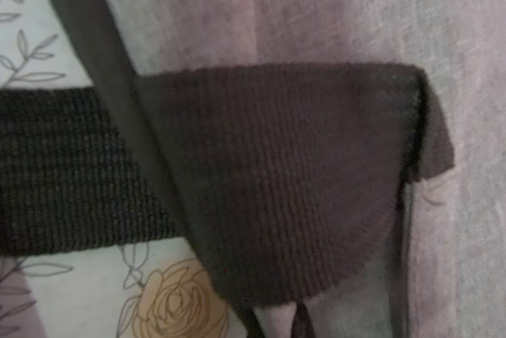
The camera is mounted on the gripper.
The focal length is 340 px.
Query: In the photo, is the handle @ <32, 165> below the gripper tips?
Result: no
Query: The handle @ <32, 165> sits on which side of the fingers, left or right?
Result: left
